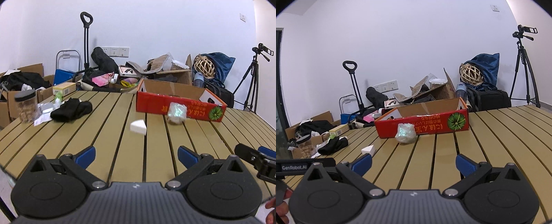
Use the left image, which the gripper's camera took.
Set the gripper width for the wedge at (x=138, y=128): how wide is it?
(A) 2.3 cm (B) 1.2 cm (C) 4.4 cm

C

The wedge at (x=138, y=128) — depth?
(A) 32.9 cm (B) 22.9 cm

A

